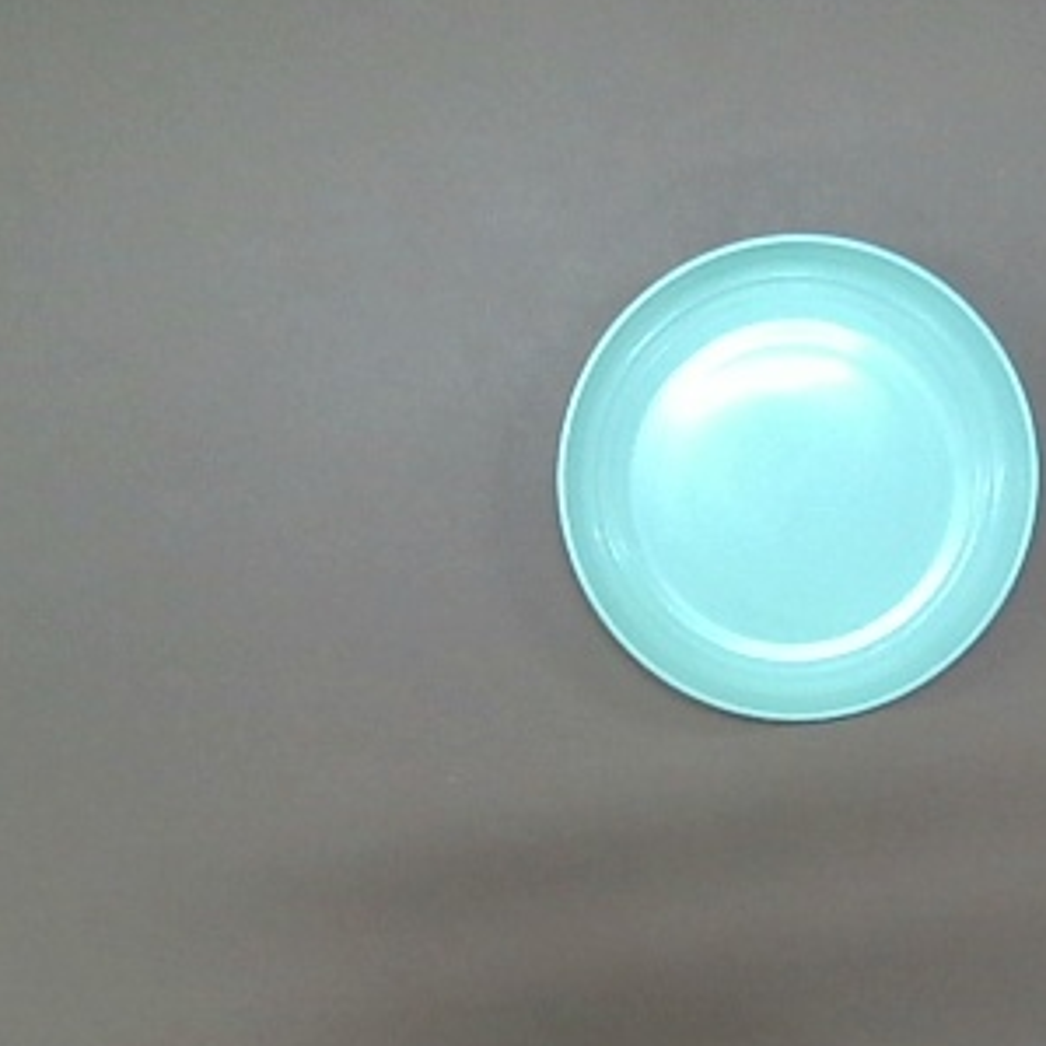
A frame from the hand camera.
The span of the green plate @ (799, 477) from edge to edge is 20.0 centimetres.
